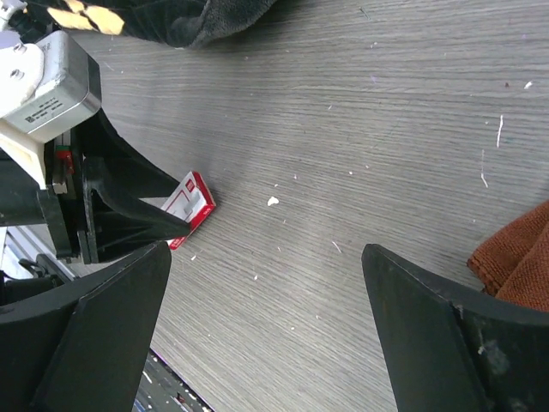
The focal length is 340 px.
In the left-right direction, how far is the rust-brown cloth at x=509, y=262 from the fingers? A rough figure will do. It comes to 11 centimetres to the right.
